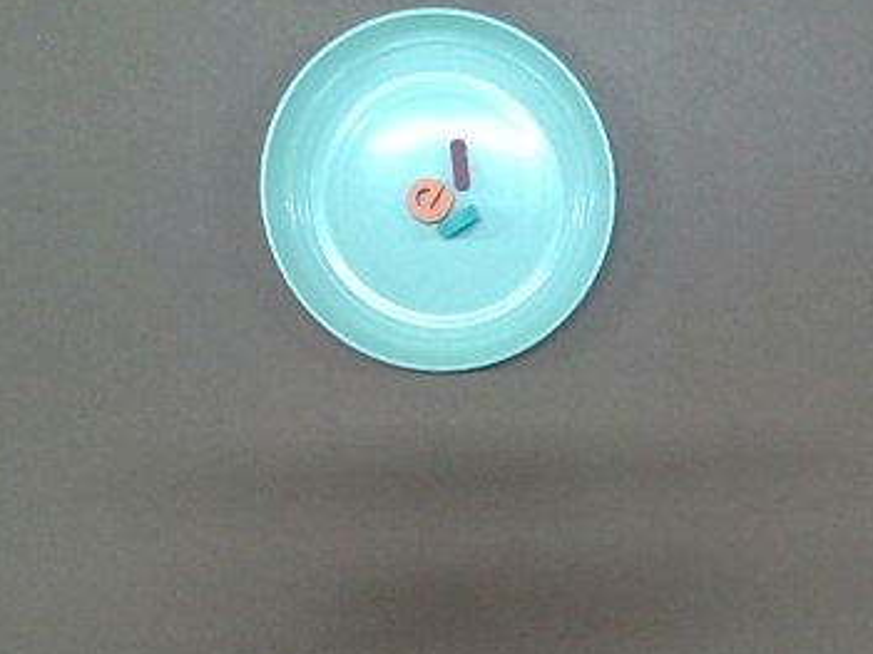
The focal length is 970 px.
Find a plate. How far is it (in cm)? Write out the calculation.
Location: (366, 123)
Opposite edges: (437, 8), (437, 369)
Apparent size = 369 - 8 = 361 px
Actual size ≈ 19.8 cm
Depth = focal length * actual size / apparent size = 970 * 19.8 / 361 = 53.2 cm
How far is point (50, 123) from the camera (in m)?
0.547
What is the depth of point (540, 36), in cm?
54.5
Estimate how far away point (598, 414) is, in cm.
58.7
